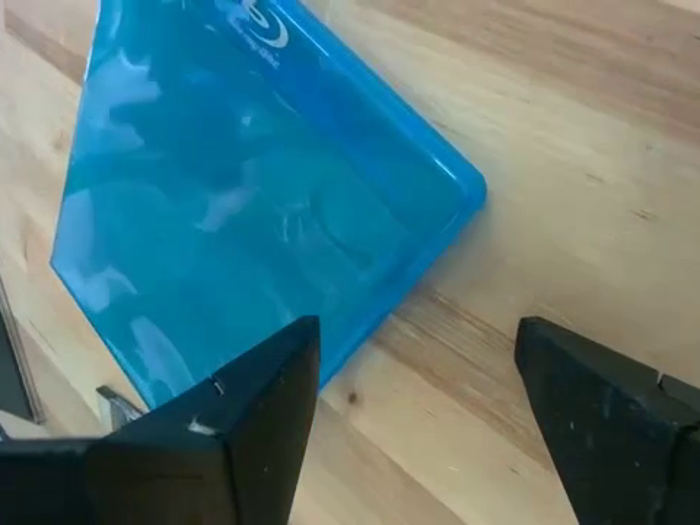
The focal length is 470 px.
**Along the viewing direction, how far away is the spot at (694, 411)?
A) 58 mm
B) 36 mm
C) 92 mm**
A) 58 mm

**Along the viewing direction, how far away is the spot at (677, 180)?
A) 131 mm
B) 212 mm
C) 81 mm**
C) 81 mm

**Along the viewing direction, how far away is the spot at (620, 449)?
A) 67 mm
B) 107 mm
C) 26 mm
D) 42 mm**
A) 67 mm

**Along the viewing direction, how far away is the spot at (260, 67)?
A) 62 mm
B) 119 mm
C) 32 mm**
B) 119 mm

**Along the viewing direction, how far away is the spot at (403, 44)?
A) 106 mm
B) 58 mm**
A) 106 mm

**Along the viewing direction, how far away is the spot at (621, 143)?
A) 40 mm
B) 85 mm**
B) 85 mm

